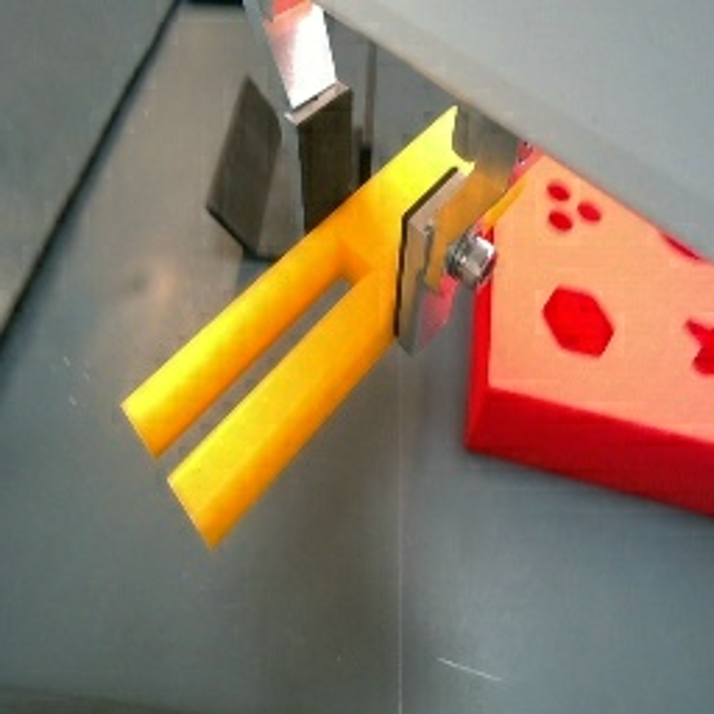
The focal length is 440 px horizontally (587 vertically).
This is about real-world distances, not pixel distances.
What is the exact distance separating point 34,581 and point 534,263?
0.284 metres

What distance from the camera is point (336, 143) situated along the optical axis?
0.149 meters

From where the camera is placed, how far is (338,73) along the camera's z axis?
1.359 ft

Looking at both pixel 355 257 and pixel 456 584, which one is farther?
pixel 456 584

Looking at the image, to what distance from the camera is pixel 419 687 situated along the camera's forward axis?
19.2 cm

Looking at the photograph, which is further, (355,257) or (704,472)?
(704,472)

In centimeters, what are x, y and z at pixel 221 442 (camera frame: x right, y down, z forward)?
(-3.5, 1.8, 12.0)

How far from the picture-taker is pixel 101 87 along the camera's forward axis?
37.2 cm

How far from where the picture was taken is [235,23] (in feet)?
1.505

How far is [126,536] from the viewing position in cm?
22.1

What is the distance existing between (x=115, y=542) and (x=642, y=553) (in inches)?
10.54

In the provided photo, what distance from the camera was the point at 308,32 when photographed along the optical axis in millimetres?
134

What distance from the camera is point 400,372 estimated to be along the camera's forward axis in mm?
266

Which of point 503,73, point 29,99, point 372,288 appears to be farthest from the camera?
point 29,99

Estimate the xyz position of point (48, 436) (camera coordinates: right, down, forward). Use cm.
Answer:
(-17.1, 3.4, 24.6)

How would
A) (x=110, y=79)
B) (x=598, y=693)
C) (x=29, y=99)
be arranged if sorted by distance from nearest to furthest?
(x=598, y=693) < (x=29, y=99) < (x=110, y=79)

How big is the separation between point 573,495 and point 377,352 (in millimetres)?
154

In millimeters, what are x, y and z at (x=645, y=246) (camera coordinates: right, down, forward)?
(168, -47, 244)

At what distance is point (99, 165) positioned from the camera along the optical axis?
354mm

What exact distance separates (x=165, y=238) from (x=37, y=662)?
208 mm

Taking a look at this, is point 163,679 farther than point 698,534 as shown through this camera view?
No
